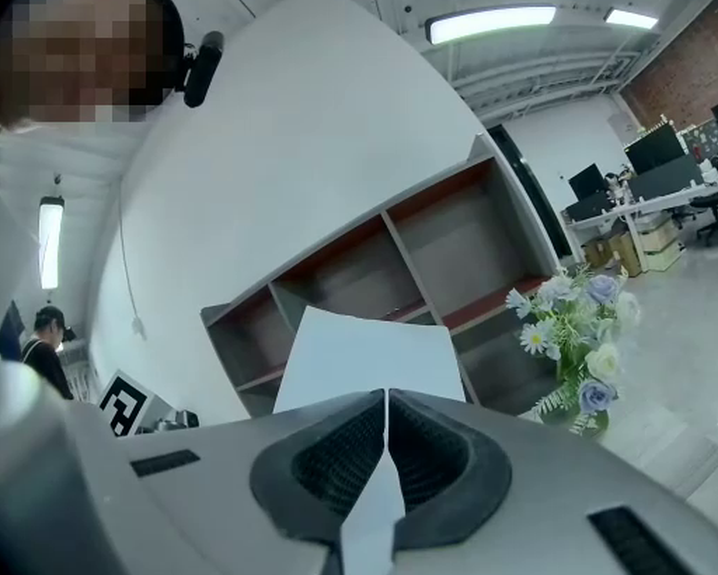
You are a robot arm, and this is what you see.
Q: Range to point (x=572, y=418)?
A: I'd estimate 148mm.
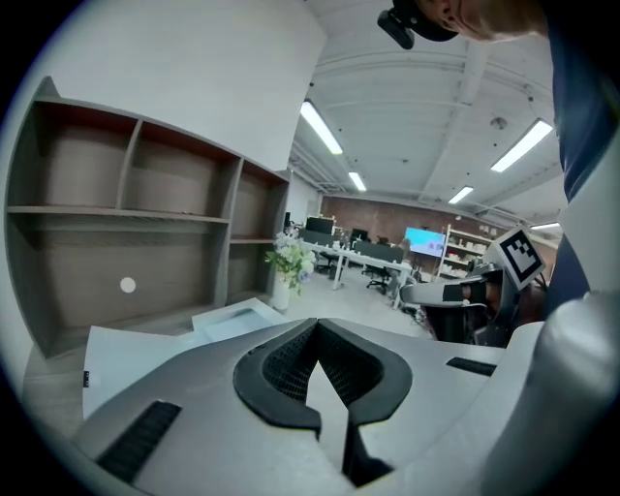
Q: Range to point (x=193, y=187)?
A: I'd estimate 398mm.
